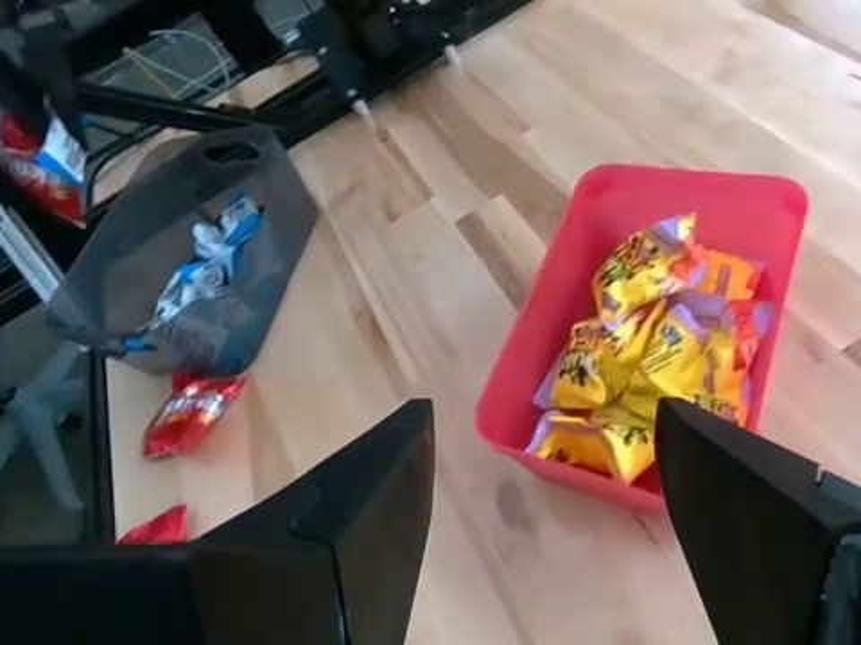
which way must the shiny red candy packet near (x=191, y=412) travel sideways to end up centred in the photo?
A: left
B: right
B

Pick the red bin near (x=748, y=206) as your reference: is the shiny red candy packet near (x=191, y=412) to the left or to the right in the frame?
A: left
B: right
A

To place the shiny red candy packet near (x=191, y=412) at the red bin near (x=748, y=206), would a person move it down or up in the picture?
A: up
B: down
A

